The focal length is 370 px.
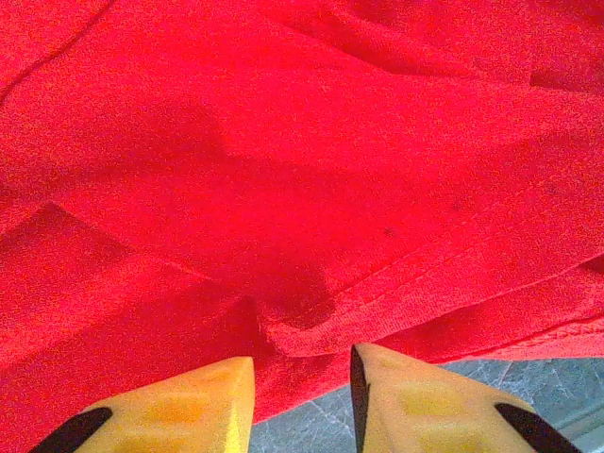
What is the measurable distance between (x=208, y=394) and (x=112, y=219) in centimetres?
4.8

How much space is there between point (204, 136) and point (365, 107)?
4.2 centimetres

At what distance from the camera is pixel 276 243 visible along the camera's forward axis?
0.312 ft

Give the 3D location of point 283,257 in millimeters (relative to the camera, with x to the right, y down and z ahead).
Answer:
(-4, 8, 94)

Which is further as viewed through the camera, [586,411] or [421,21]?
[586,411]

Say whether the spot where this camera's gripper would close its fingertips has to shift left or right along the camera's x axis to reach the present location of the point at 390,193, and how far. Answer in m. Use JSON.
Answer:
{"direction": "right", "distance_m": 0.024}

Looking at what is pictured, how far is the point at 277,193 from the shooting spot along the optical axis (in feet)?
0.314

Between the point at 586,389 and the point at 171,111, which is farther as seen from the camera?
the point at 586,389

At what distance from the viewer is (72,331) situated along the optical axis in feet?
0.326

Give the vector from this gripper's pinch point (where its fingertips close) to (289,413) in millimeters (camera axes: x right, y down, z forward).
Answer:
(-4, 32, 38)

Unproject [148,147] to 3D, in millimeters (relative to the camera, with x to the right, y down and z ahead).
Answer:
(-36, -19, 90)

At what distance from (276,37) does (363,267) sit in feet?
0.203

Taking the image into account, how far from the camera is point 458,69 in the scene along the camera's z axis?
4.17 inches

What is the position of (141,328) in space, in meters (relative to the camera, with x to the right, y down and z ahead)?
(-0.045, 0.029, 0.106)

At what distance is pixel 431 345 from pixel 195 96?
92 millimetres

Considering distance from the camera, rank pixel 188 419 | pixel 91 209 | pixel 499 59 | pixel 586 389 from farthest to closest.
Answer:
pixel 586 389 > pixel 499 59 > pixel 91 209 > pixel 188 419

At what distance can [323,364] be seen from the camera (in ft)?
0.363

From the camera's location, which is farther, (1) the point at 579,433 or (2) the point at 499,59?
(1) the point at 579,433

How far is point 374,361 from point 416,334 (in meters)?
0.031

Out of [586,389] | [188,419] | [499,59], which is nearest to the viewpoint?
[188,419]

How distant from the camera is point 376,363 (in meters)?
0.081

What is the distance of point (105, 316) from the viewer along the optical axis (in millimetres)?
102

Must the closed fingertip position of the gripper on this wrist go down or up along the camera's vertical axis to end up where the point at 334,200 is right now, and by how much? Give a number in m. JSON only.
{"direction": "up", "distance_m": 0.042}

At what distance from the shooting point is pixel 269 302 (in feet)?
0.304

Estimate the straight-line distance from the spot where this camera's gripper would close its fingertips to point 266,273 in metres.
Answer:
0.025

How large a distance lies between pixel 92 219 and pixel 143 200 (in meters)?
0.013

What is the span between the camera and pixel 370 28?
0.325ft
